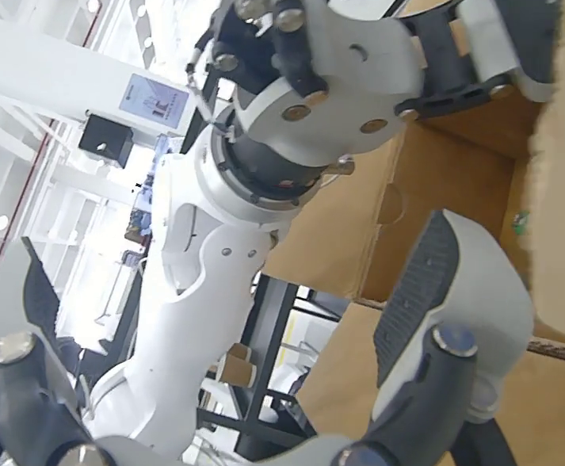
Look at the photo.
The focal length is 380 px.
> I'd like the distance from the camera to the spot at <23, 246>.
Somewhere near 0.099 m.
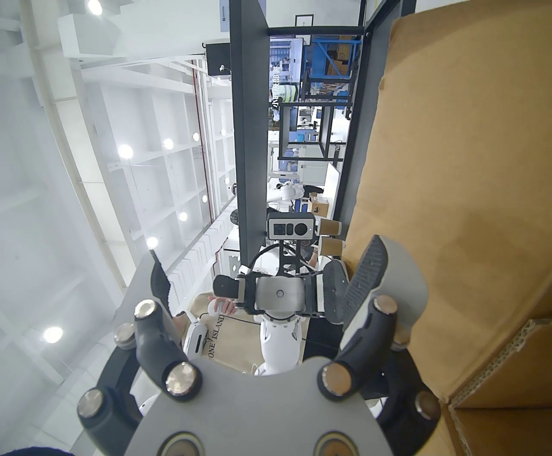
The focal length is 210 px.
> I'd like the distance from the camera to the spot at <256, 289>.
Somewhere near 0.236 m.
